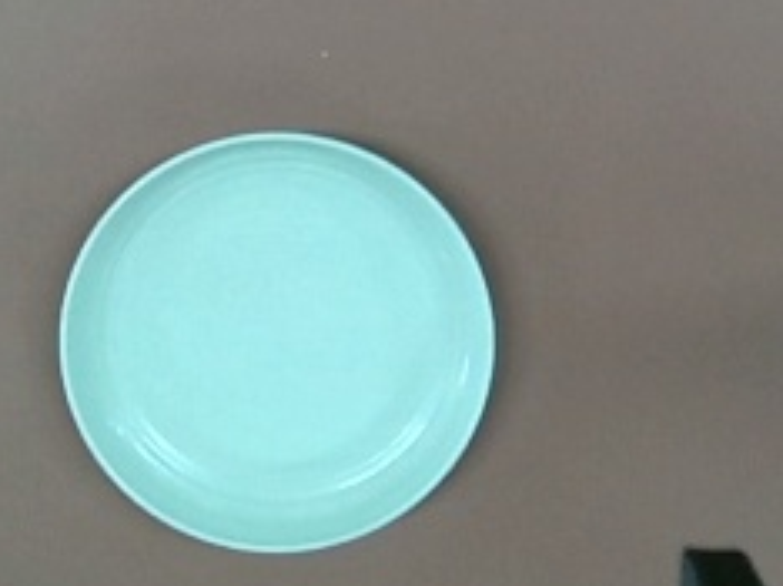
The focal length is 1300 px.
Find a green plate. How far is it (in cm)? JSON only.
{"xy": [272, 309], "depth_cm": 61.0}
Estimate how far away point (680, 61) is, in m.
0.603
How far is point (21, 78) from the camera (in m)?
0.601
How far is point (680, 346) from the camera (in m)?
0.619
